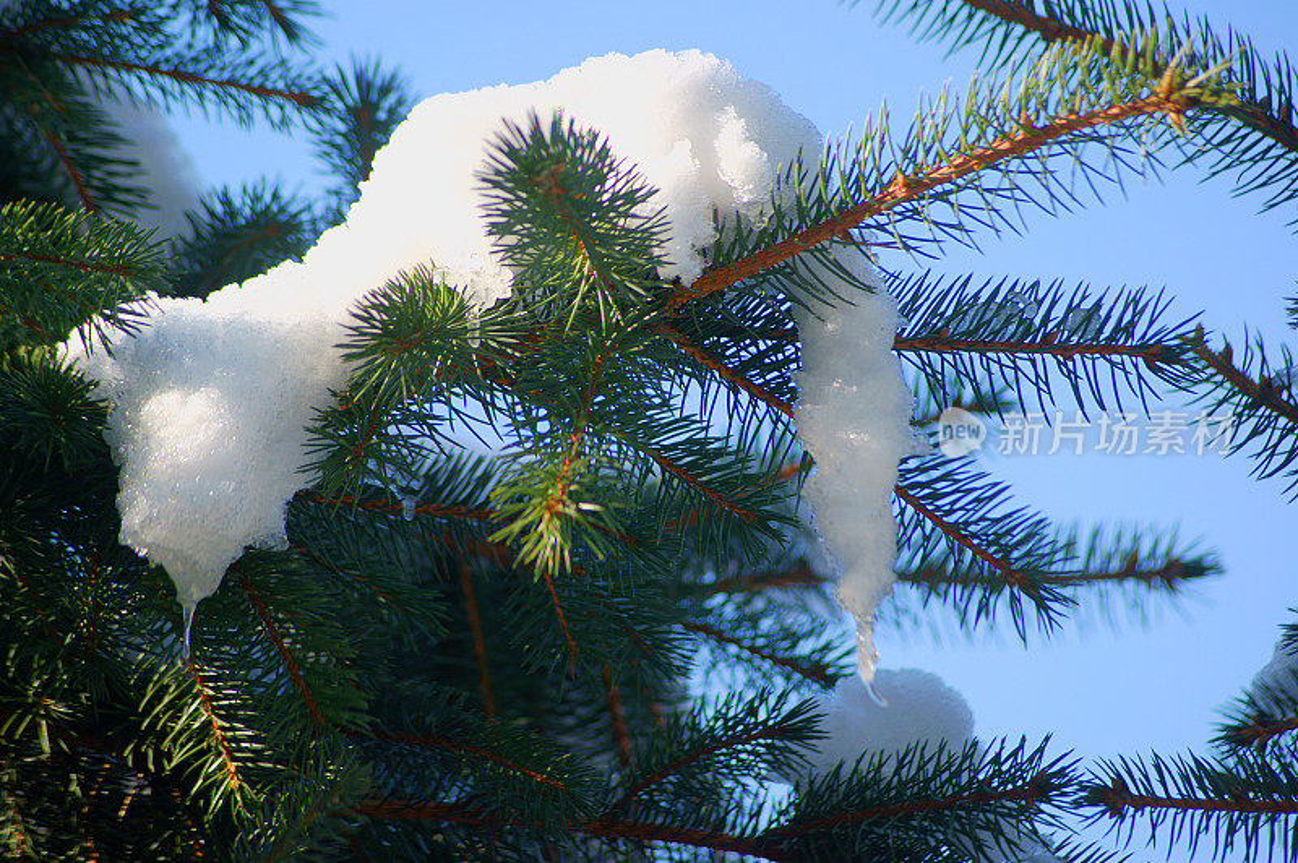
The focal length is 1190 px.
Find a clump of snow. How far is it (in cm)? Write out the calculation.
Position in the image: (404, 219)
Opposite edges: (119, 459), (768, 90)
Span in the image = √((768 - 119)² + (459 - 90)²) = 747 px
Physical span ≈ 26.8 cm
Depth = focal length · physical span / span in the image = 1190 · 26.8 / 747 = 42.7 cm
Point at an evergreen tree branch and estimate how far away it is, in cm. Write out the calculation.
Position in the image: (930, 184)
Opposite edges: (667, 300), (1169, 86)
Span in the image = √((1169 - 667)² + (300 - 86)²) = 546 px
Physical span ≈ 16.1 cm
Depth = focal length · physical span / span in the image = 1190 · 16.1 / 546 = 35.1 cm
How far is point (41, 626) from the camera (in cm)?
46.7
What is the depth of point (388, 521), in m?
0.508
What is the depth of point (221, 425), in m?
0.424
